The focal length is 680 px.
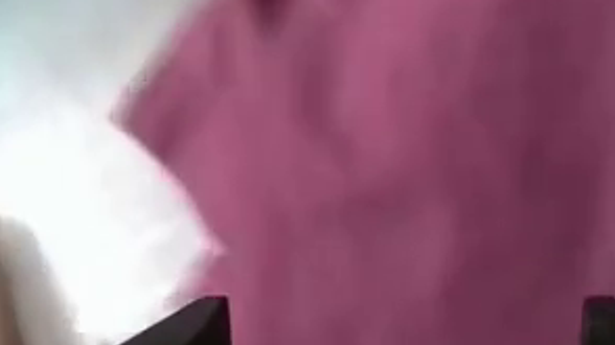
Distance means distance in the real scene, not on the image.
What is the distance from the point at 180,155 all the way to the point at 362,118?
0.073 m

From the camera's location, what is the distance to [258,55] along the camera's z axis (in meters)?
0.176

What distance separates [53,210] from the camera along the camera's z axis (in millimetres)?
258

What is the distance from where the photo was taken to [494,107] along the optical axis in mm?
145

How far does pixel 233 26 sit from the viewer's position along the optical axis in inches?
7.36

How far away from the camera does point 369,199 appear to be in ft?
0.512

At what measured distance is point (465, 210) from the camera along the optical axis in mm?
146

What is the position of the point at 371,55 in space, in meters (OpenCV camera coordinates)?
(0.015, -0.028, 0.162)

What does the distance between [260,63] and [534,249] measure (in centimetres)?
8.2

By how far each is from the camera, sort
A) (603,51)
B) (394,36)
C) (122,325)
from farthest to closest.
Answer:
(122,325)
(394,36)
(603,51)

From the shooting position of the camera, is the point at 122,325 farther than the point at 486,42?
Yes

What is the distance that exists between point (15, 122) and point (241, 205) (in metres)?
0.141

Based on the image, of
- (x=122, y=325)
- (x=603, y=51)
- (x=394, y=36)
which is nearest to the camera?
(x=603, y=51)

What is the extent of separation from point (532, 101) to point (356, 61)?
1.72 inches

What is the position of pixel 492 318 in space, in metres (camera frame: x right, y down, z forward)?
(0.041, 0.033, 0.147)

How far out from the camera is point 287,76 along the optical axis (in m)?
0.170

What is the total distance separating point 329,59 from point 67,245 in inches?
5.35

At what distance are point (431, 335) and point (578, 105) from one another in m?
0.060

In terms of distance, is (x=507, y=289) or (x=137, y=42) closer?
(x=507, y=289)

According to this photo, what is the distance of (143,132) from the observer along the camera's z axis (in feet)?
0.732

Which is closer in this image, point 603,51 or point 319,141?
point 603,51

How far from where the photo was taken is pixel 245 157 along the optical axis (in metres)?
0.174

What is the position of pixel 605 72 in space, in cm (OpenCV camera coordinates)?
(6.2, -2.1, 13.7)
